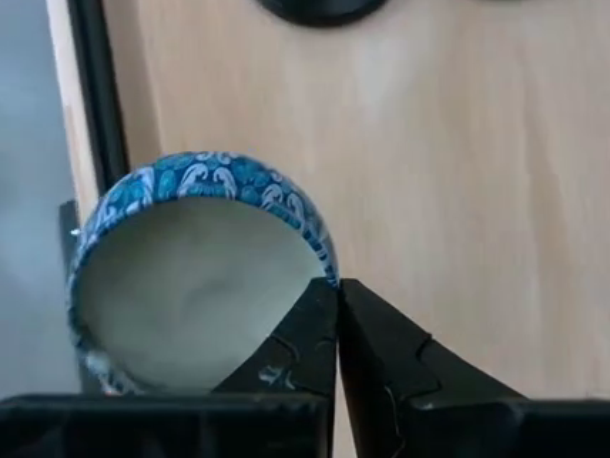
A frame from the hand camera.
How far would I have to move to get from the spot at (586, 197) to the blue-and-white patterned tin at (200, 277) in a straight line? Answer: approx 149 mm
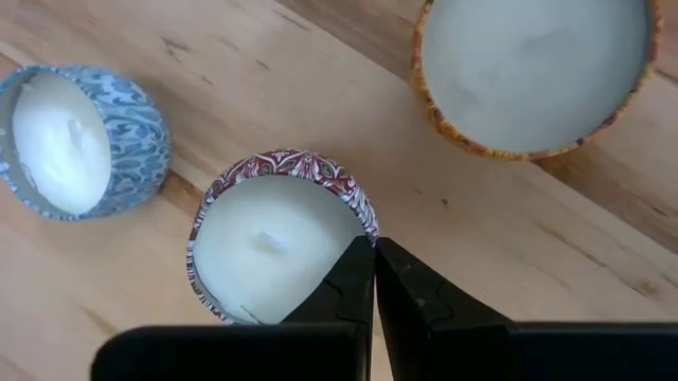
How far would I have to move to get from the spot at (326, 144) to the red-patterned candle tin at (278, 249) in a straight line? Answer: approx 50 mm
